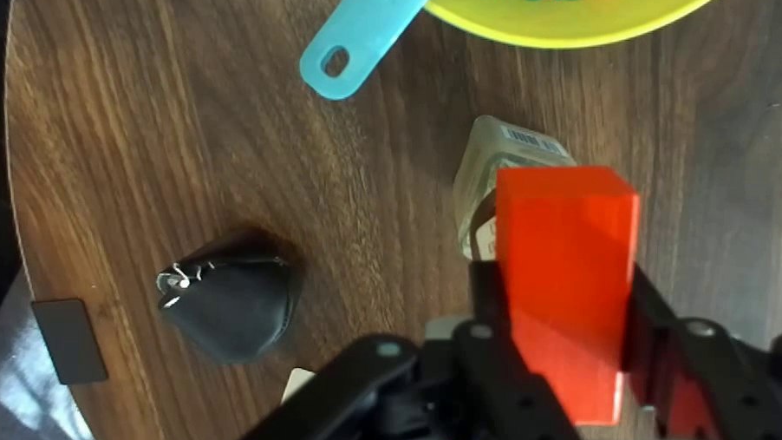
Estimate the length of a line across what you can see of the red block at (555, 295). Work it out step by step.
Real size ≈ 2.8 cm
Edges: (508, 295), (629, 295)
Apparent size = 629 - 508 = 121 px
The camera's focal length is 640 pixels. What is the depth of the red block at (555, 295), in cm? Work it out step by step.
Depth = focal length · real size / apparent size = 640 · 2.8 / 121 = 14.8 cm
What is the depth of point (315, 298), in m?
0.336
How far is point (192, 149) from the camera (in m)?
0.305
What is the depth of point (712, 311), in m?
0.343
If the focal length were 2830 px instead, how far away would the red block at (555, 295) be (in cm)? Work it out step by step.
Depth = focal length · real size / apparent size = 2830 · 2.8 / 121 = 65.5 cm
